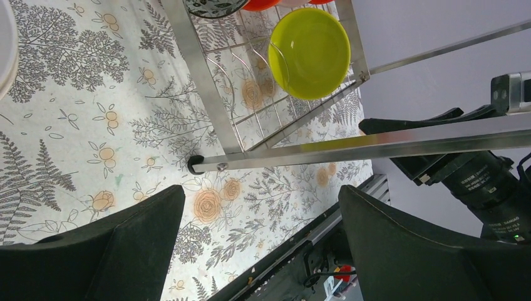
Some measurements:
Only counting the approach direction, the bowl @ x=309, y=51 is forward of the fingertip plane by 252mm.
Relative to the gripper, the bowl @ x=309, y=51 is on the right.
